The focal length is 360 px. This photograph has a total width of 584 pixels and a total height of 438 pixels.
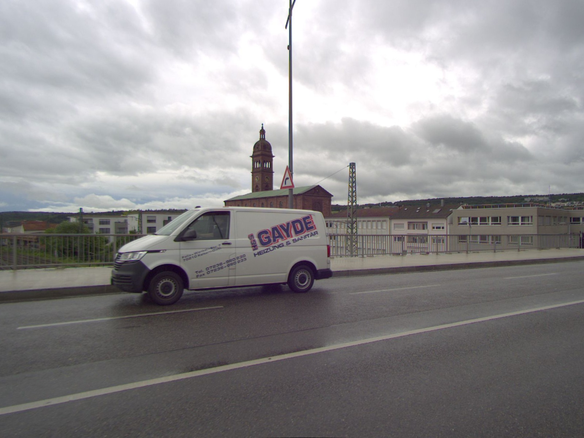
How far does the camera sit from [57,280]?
840cm

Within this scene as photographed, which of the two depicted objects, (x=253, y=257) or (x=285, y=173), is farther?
(x=285, y=173)

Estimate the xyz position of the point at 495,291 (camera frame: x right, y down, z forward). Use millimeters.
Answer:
(4547, 1558, 7834)

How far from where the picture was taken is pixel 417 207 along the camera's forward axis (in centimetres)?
7828

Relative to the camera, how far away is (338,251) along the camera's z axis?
29.1 feet

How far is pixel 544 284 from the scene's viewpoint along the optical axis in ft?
28.5

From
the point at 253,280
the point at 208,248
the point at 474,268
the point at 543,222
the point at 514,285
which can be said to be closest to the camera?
the point at 208,248

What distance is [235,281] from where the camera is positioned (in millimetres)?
7633

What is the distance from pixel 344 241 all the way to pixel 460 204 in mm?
73889

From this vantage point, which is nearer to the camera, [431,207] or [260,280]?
[260,280]

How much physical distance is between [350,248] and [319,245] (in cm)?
93

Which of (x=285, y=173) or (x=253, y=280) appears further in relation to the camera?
(x=285, y=173)

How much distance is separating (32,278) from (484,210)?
69797mm

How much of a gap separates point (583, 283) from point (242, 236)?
8.50 metres

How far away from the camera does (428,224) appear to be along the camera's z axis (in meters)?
73.6

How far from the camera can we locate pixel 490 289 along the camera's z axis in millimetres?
7951

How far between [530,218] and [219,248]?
217ft

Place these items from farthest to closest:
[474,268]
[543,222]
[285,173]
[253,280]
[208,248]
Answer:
[543,222] > [474,268] > [285,173] > [253,280] > [208,248]

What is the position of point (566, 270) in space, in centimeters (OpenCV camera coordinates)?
(916, 165, 1163)

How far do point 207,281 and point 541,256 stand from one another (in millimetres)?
17699

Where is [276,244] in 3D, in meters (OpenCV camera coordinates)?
(-0.35, 0.54, 8.06)

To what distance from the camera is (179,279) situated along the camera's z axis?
23.1 feet

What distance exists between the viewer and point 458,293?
7.50 m
